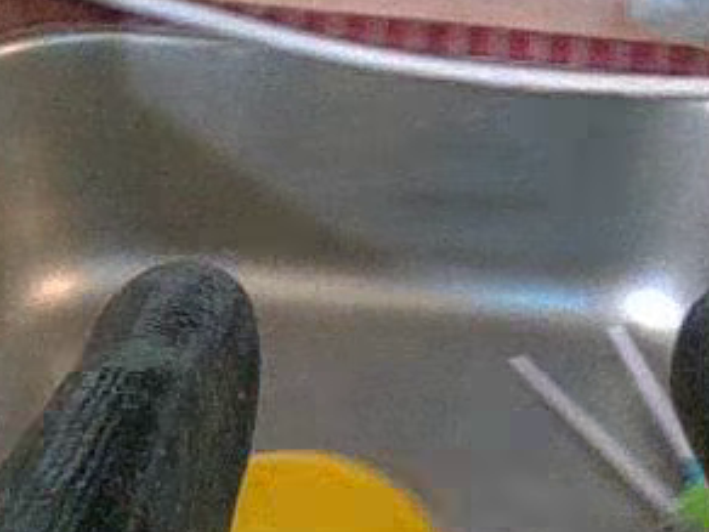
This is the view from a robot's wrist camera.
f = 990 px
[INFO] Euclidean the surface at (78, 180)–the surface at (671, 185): 285 millimeters.
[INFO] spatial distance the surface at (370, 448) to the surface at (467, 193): 134 millimeters.
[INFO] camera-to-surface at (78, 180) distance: 477 millimeters.
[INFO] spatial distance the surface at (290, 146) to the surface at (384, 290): 93 millimeters.
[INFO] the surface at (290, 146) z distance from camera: 480 millimeters.
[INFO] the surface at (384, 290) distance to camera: 517 millimeters.
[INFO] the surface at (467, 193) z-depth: 489 millimeters.
